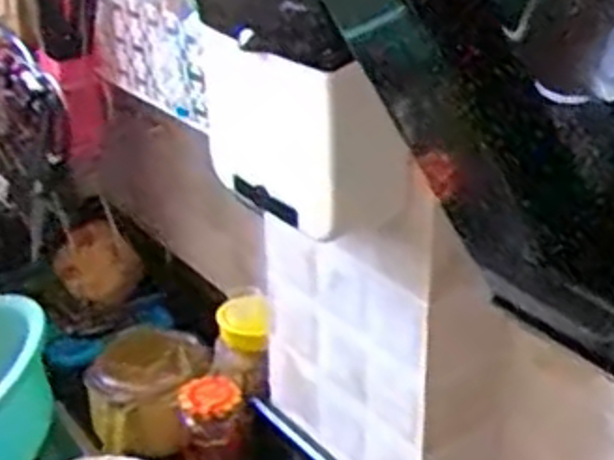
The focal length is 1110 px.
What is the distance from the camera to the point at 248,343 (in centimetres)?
118.9

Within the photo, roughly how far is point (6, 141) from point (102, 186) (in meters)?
0.13

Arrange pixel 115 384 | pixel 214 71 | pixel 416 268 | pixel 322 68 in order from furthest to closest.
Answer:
pixel 115 384 → pixel 214 71 → pixel 416 268 → pixel 322 68

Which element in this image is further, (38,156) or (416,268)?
(38,156)

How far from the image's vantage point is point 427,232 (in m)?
0.90

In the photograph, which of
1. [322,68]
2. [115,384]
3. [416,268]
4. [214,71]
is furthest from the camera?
[115,384]

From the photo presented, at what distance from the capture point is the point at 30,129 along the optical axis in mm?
1283

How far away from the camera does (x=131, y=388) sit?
3.995ft

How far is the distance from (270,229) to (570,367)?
30.5 cm

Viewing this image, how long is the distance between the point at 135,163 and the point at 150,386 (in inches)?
10.20

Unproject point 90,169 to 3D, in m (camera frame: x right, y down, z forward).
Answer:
(-0.257, -0.072, 1.311)

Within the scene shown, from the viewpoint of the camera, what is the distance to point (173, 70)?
1.09 meters

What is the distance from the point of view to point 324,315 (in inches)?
41.47

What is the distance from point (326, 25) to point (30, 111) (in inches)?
22.38

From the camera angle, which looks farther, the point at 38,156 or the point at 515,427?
the point at 38,156

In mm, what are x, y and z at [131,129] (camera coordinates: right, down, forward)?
(-197, -113, 1246)

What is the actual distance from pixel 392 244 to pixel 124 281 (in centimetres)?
58.8

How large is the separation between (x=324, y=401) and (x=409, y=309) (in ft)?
0.60

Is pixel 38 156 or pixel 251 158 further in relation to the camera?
pixel 38 156

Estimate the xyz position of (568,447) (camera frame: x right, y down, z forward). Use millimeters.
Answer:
(223, 187, 998)

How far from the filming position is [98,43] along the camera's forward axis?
1.15m

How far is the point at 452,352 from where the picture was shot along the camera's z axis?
96.9 cm

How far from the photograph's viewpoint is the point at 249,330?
1189 mm
